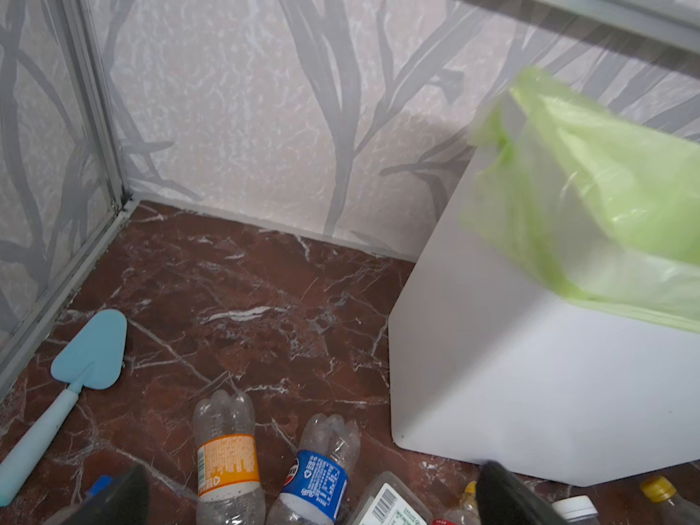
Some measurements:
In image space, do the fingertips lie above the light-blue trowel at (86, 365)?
Nope.
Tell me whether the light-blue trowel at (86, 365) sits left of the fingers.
Yep.
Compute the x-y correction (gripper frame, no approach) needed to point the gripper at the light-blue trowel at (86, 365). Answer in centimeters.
Left by 25.7 cm / down by 15.0 cm.
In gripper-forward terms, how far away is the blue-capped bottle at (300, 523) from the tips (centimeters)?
11.8 cm.
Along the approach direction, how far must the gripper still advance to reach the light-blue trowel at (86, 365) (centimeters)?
24.9 cm.
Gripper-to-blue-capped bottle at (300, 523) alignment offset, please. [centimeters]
Left by 0.9 cm / down by 21.4 cm.
